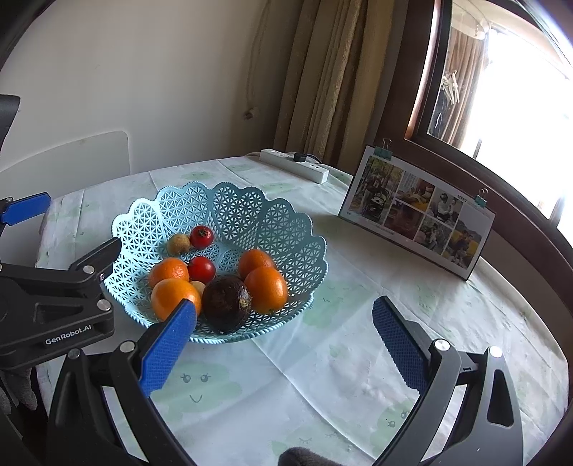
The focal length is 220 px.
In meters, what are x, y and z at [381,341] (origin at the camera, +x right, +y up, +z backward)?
(0.100, -0.109, -0.193)

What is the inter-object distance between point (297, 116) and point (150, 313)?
851mm

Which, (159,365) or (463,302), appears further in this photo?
(463,302)

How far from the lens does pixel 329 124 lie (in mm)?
704

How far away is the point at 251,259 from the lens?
20.4cm

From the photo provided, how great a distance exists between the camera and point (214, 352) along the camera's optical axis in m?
0.156

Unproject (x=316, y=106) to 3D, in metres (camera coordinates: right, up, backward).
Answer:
(0.117, 0.481, -0.711)

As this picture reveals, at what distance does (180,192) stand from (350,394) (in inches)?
11.26

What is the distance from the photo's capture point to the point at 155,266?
171mm

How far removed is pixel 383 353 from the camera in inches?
7.13

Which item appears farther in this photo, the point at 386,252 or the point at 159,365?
the point at 386,252

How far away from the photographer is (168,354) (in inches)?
2.80

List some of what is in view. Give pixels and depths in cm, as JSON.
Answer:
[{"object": "blue basket", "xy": [251, 212], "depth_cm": 28.0}]

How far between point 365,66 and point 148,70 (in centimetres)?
71.8

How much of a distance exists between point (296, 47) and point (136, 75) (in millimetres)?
599

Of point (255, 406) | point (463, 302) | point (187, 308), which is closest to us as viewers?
point (187, 308)

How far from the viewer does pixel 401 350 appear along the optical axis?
7.4 centimetres

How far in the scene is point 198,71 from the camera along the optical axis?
54.7cm
